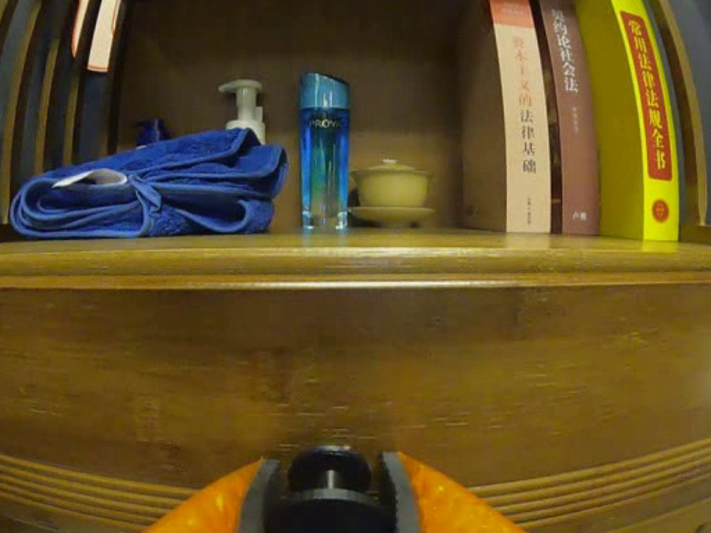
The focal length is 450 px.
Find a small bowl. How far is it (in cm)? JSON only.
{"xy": [390, 183], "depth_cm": 43.1}
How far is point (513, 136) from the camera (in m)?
0.336
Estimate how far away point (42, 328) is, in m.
0.153
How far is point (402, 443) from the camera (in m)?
0.160
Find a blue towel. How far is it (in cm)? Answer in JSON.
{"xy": [193, 183], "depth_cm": 26.7}
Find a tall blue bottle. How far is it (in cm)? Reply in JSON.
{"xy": [322, 89], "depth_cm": 43.1}
